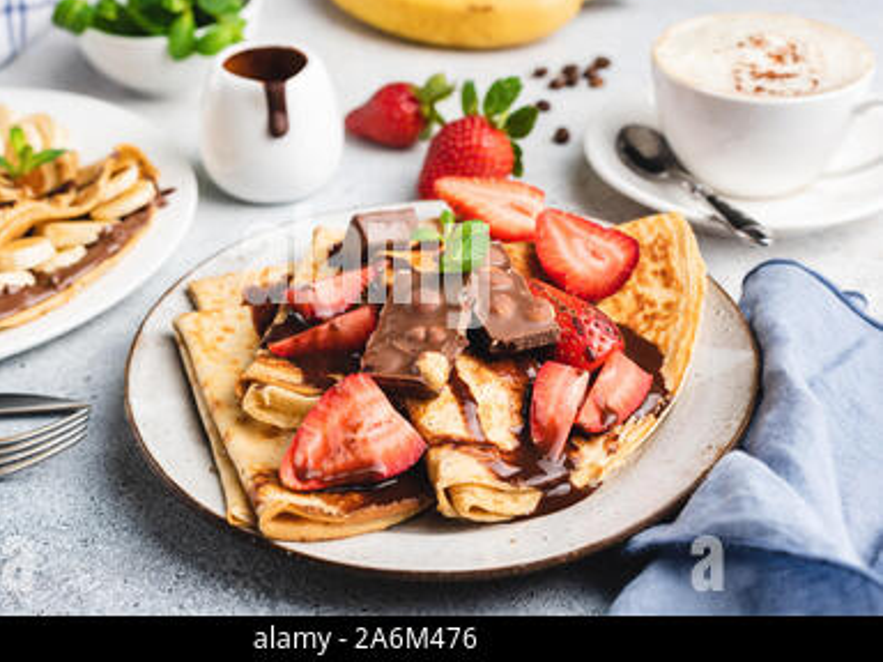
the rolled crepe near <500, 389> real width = 96 millimetres.
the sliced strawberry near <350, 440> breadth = 37 millimetres.
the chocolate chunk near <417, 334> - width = 34 millimetres.
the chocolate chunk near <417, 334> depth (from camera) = 608 millimetres.
